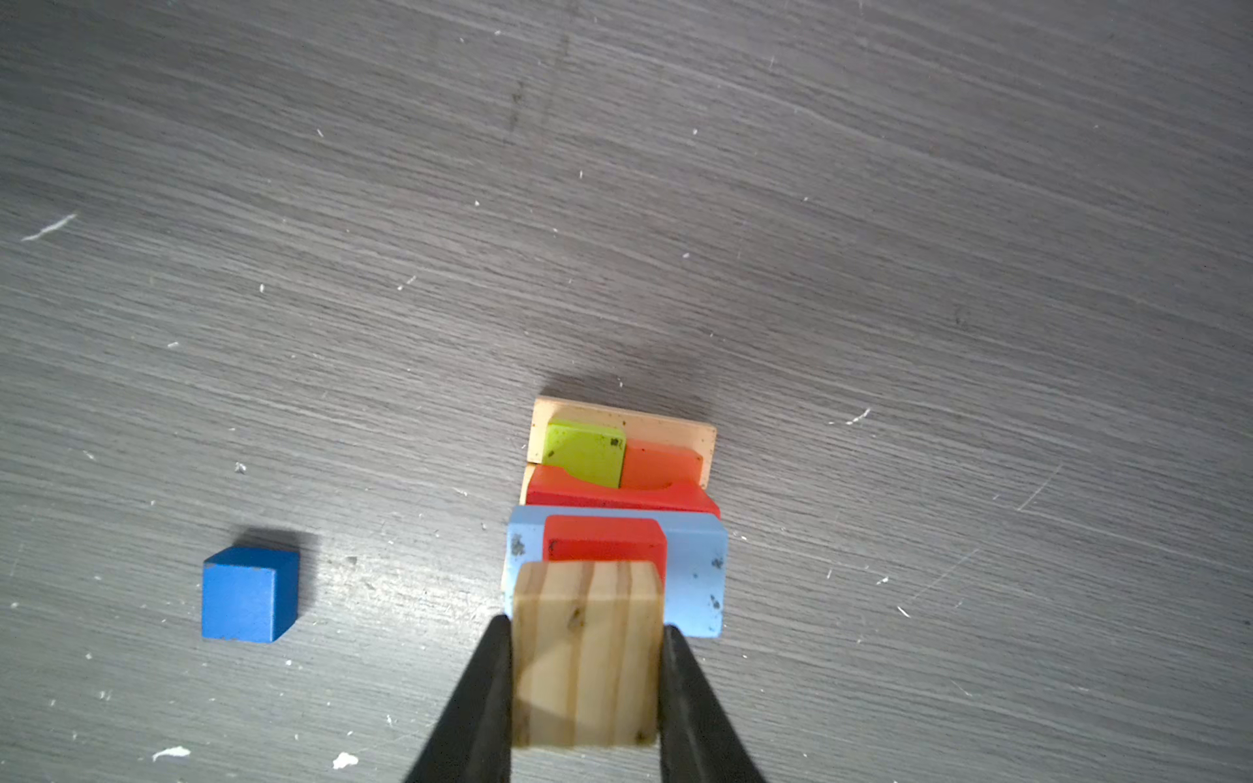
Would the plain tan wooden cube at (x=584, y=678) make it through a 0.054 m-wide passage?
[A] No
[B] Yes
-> B
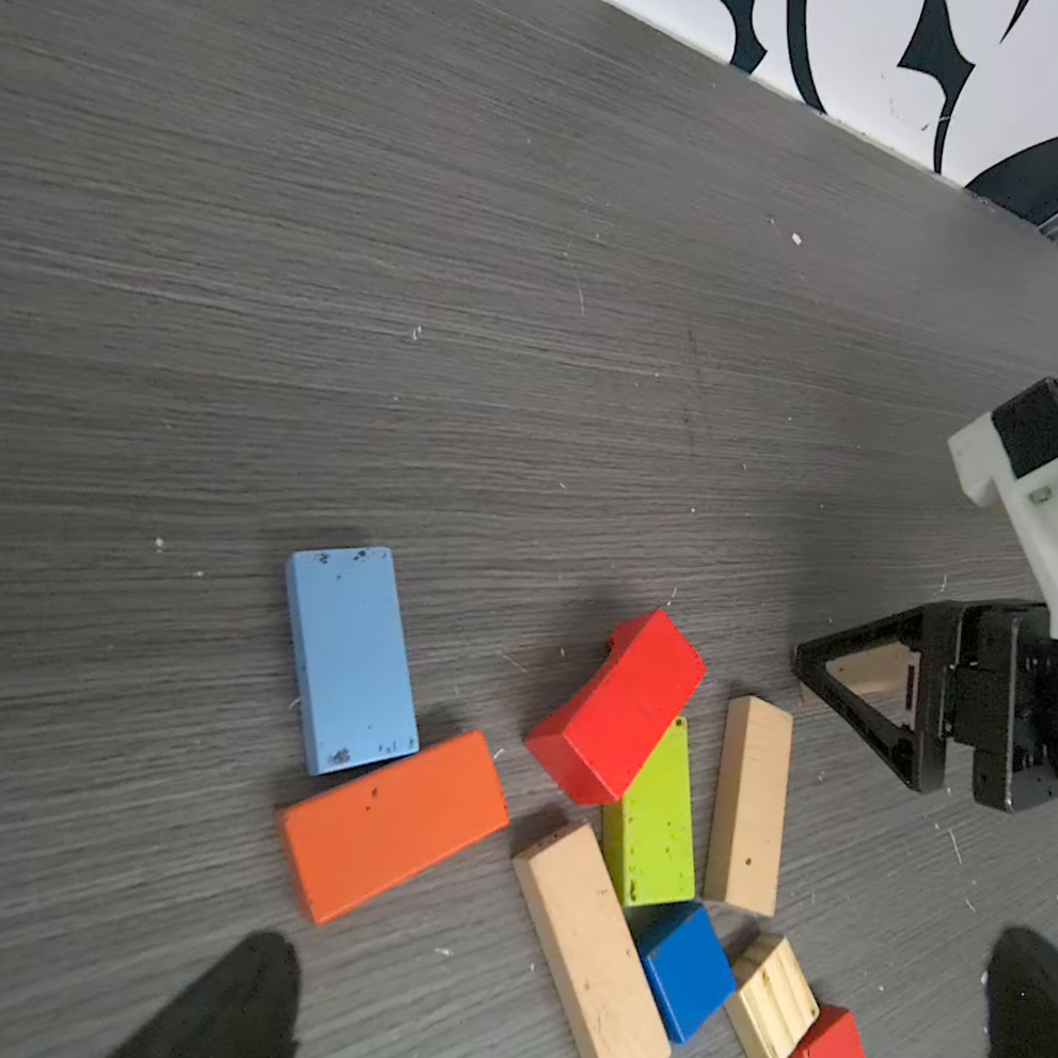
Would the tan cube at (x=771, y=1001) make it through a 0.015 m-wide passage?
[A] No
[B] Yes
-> A
